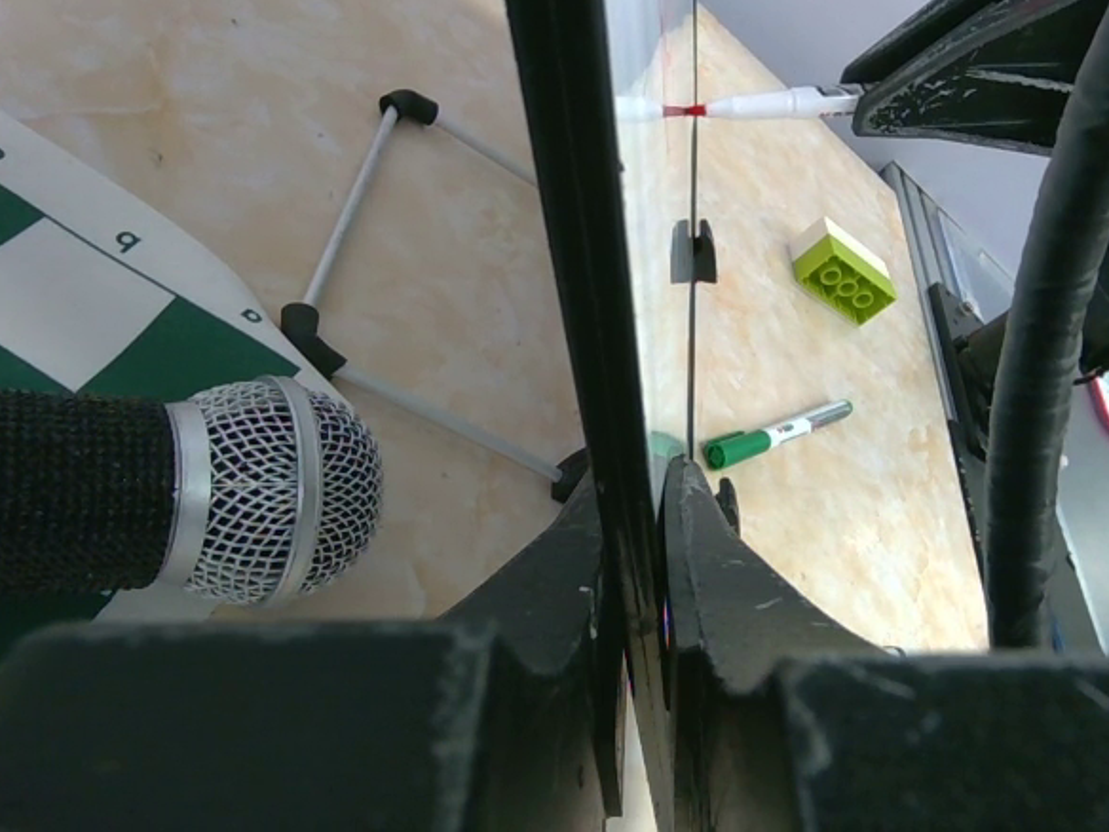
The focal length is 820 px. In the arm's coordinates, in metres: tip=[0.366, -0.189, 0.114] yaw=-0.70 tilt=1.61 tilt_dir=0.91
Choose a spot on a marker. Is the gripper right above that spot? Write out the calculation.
Marker: at (737, 447)
Spot straight below the gripper: (401, 673)
Error right in the picture ~ 0.130 m
Error up in the picture ~ 0.137 m
Picture right, in the arm's axes = (cos(yaw), sin(yaw)) = (cos(-0.70), sin(-0.70)) = (0.765, -0.644)
Picture up, in the arm's axes = (-sin(yaw), cos(yaw)) = (0.644, 0.765)
Move = error right * picture right + error up * picture up = 0.130 * (0.765, -0.644) + 0.137 * (0.644, 0.765) = (0.188, 0.021) m
Target = tip + move = (0.366, -0.189) + (0.188, 0.021) = (0.554, -0.168) m
Distance to move = sqrt(0.188**2 + 0.021**2) = 0.189 m
Lined up (within 0.02 m)? 0.189 >= 0.02, so no
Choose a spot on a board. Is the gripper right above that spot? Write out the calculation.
Board: at (27, 285)
Spot straight below the gripper: (401, 673)
Error right in the picture ~ -0.117 m
Error up in the picture ~ 0.063 m
Picture right, in the arm's axes = (cos(yaw), sin(yaw)) = (cos(-0.70), sin(-0.70)) = (0.765, -0.644)
Picture up, in the arm's axes = (-sin(yaw), cos(yaw)) = (0.644, 0.765)
Move = error right * picture right + error up * picture up = -0.117 * (0.765, -0.644) + 0.063 * (0.644, 0.765) = (-0.049, 0.124) m
Target = tip + move = (0.366, -0.189) + (-0.049, 0.124) = (0.317, -0.065) m
Distance to move = sqrt((-0.049)**2 + 0.124**2) = 0.133 m
Lined up (within 0.02 m)? 0.133 >= 0.02, so no
